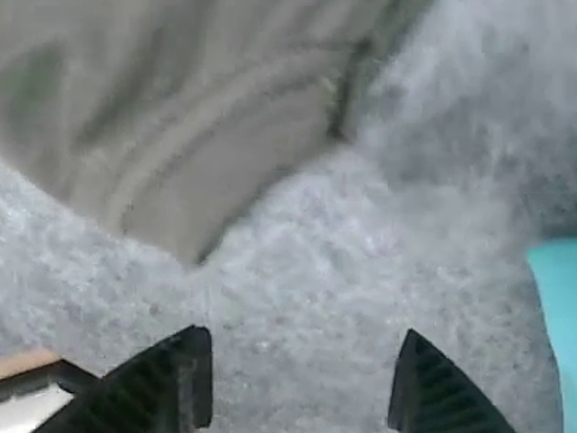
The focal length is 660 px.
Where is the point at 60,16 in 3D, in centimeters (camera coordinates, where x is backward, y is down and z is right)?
(-14.6, -4.4, -5.0)

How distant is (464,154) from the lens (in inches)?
6.28

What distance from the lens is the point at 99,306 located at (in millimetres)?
188

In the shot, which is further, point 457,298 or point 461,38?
point 457,298

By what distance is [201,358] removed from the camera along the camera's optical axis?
0.404ft

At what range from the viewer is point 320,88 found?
152mm

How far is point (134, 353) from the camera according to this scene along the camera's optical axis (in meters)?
0.196

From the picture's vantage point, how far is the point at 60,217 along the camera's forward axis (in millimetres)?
173

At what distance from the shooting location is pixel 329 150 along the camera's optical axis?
0.160 meters

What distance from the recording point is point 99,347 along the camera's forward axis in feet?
0.644

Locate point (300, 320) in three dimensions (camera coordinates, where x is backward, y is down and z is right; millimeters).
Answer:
(-187, 30, 3)

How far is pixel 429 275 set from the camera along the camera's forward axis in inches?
6.99

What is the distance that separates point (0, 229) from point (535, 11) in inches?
5.56

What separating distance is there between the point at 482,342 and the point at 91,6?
13.5 centimetres

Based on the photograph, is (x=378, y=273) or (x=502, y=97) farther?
(x=378, y=273)

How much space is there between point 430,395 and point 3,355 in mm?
144

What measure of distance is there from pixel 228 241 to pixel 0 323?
7.7 centimetres

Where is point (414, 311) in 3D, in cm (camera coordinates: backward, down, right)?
(-18.4, 2.6, 3.5)

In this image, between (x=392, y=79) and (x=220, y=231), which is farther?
(x=220, y=231)
